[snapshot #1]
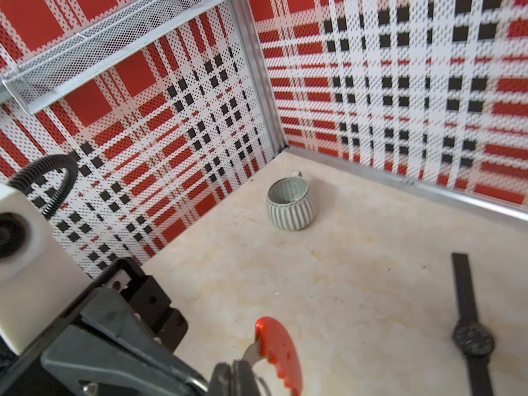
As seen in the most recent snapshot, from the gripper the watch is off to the right.
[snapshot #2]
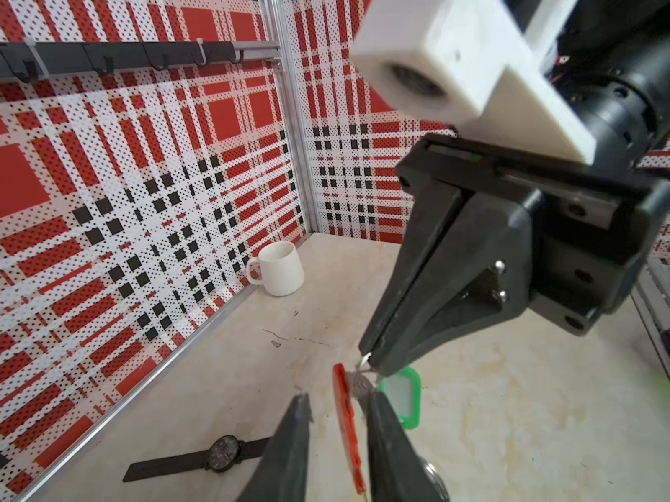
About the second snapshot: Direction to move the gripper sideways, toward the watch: left.
